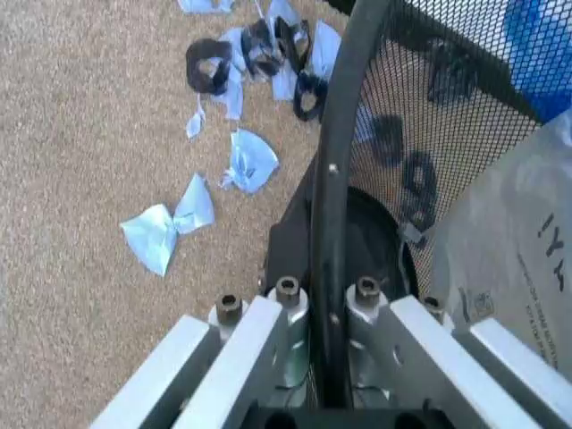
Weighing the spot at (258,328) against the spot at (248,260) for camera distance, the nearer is the spot at (258,328).
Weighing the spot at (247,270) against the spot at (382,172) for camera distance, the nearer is the spot at (247,270).
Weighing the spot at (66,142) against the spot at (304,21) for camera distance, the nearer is the spot at (66,142).
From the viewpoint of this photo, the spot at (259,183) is 362 millimetres away.
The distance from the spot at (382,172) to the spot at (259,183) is 178 millimetres.
